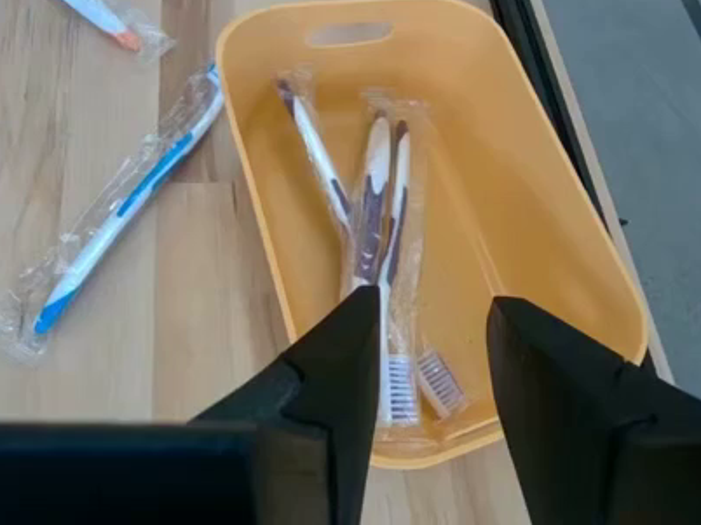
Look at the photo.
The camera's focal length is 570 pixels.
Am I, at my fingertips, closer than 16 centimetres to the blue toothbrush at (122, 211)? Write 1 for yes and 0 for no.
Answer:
0
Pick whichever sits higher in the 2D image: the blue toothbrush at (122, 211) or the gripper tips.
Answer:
the blue toothbrush at (122, 211)
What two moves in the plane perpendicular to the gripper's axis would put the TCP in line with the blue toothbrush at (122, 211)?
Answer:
13.8 centimetres left, then 4.1 centimetres down
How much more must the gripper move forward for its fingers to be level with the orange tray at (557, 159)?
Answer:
16.1 centimetres
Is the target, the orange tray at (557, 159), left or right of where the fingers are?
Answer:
right
